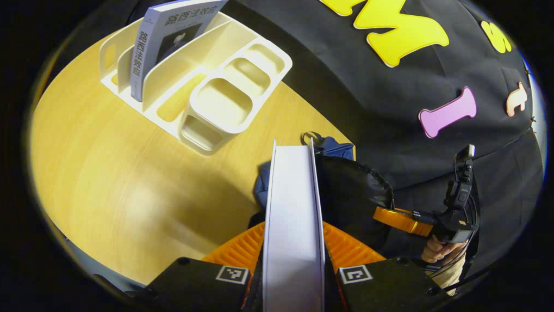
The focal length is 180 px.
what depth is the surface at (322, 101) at About 23.0 in
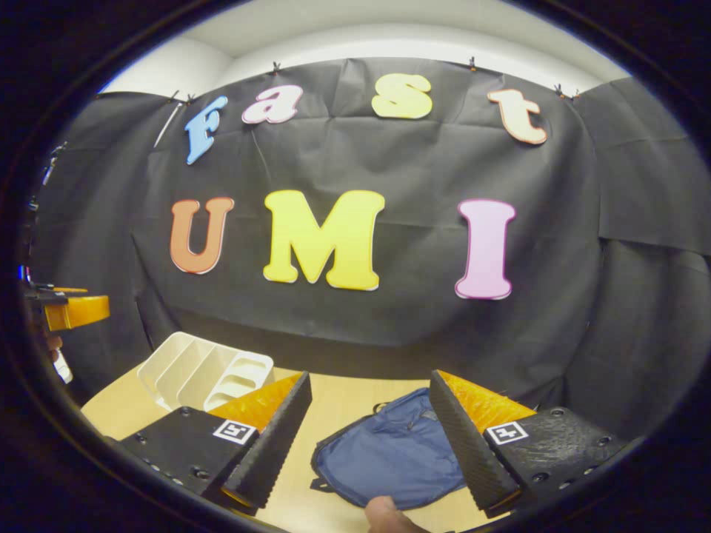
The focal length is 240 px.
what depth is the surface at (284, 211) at About 27.4 in
